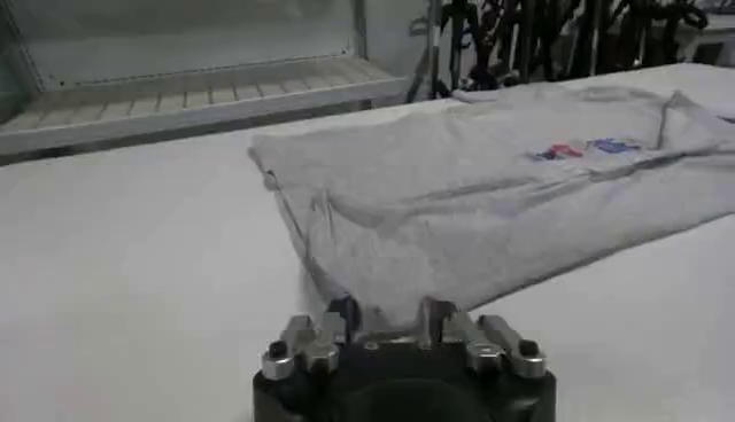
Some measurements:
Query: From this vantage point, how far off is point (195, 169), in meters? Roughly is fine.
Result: roughly 0.43 m
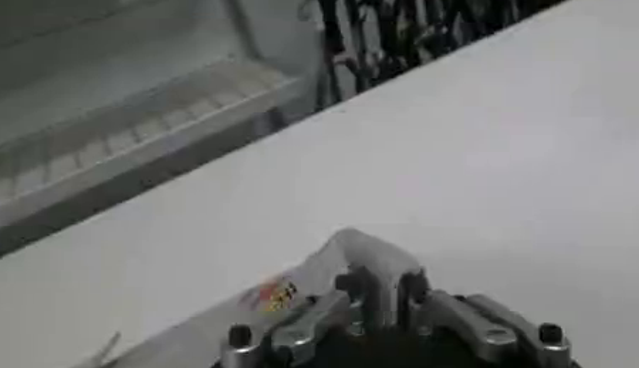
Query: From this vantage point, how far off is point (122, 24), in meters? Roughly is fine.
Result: roughly 1.16 m
